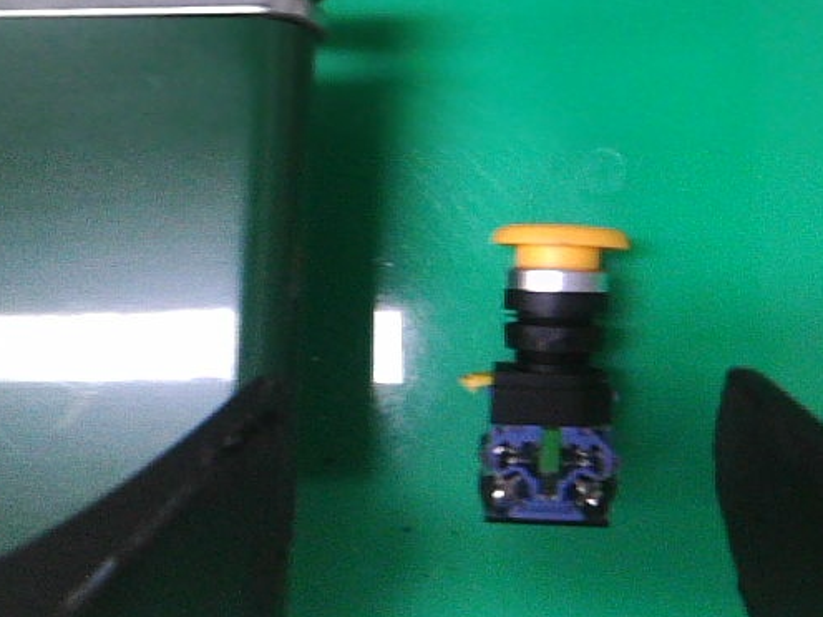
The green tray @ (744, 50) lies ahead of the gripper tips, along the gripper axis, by 18 cm.
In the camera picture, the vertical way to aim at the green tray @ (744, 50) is up.
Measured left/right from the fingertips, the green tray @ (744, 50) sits 8 cm to the right.
